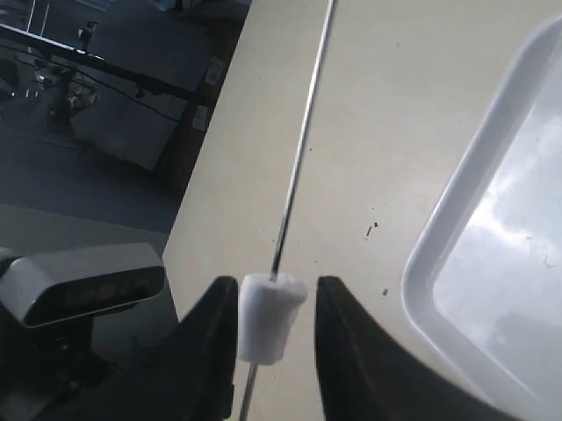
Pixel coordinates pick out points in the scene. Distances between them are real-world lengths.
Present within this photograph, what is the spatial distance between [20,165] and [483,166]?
1726mm

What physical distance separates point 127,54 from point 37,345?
5.062 ft

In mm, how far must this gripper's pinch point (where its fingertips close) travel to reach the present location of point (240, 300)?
14

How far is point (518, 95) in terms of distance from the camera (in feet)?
0.766

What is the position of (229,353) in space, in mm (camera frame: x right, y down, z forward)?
(-12, 39, 104)

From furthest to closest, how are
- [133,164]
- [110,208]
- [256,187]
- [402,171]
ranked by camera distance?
1. [133,164]
2. [110,208]
3. [256,187]
4. [402,171]

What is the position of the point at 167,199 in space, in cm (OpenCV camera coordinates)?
(-45.0, 3.1, 173.5)

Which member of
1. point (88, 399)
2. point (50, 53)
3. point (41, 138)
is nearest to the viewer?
point (88, 399)

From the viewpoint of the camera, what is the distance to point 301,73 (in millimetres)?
498

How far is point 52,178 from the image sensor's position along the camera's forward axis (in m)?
1.586

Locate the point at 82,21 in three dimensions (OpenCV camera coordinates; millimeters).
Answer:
(-2032, -1755, 4495)

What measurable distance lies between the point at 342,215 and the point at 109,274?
19.7 centimetres

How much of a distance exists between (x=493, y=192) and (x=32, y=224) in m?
1.400

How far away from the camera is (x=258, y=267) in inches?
18.55

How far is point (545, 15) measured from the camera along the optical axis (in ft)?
0.775

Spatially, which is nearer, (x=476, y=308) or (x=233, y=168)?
(x=476, y=308)

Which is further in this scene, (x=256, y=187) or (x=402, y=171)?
(x=256, y=187)

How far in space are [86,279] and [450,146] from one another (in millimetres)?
221

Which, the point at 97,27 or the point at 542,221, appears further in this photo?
the point at 97,27

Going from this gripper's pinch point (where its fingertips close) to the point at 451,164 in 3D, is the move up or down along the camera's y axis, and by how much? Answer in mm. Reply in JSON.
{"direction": "up", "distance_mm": 49}

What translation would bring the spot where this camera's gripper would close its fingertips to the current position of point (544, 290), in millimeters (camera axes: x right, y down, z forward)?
(121, 13, 79)

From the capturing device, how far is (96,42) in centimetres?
154.7

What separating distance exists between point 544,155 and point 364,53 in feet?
0.690

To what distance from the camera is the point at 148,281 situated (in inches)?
9.20

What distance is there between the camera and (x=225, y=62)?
1.677 m

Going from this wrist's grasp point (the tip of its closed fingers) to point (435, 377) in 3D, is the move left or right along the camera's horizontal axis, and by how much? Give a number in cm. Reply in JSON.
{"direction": "right", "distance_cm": 2.6}

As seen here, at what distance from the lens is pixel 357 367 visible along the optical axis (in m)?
0.075
